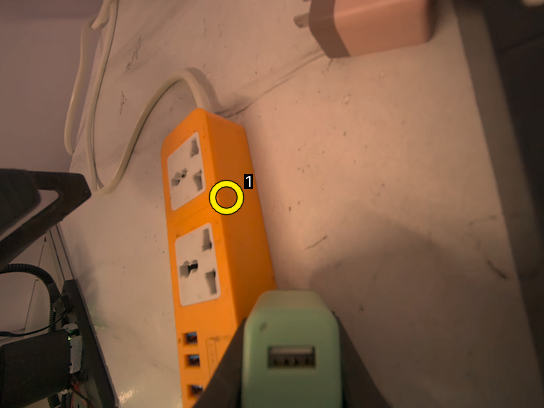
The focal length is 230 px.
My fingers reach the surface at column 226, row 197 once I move 0.030 meters left, 0.034 meters up and 0.044 meters forward.
